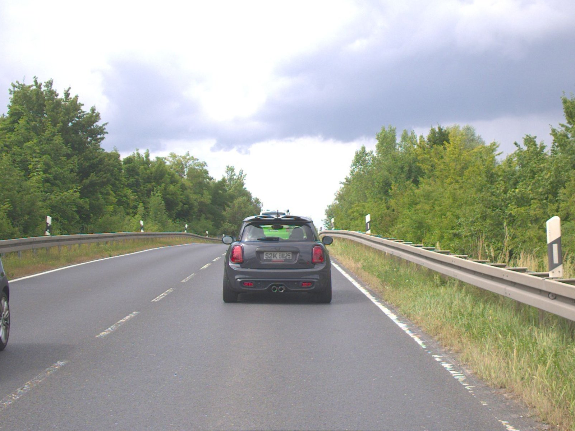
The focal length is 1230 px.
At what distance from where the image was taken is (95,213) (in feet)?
219

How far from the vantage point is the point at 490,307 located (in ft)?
49.5

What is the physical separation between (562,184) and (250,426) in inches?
851

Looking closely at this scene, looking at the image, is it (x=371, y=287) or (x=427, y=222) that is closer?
(x=371, y=287)

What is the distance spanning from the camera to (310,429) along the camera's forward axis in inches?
327

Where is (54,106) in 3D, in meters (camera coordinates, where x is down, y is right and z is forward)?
(-5.43, -11.67, 61.81)

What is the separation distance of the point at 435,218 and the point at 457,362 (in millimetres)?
29931

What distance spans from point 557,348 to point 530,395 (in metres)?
1.92

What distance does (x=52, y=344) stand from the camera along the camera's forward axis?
525 inches

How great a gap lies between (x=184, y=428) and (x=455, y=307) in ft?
26.8

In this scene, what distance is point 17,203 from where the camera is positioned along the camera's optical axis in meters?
44.2

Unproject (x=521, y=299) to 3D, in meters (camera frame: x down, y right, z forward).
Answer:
(0.89, 2.48, 13.04)

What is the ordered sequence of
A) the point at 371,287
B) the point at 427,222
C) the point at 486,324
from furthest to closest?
the point at 427,222
the point at 371,287
the point at 486,324

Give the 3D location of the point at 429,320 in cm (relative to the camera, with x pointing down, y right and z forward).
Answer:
(135, 184, 1594)

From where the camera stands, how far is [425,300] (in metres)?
18.3

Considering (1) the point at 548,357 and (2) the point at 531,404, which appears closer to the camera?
(2) the point at 531,404

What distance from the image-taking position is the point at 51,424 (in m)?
8.37

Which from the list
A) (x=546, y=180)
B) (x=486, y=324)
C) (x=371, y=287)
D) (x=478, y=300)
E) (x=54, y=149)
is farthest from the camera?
(x=54, y=149)

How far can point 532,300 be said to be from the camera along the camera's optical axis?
12.1 m

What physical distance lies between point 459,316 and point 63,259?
2065cm

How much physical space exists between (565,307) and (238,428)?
401cm

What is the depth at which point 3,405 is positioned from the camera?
911 centimetres

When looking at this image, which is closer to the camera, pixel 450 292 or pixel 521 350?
pixel 521 350
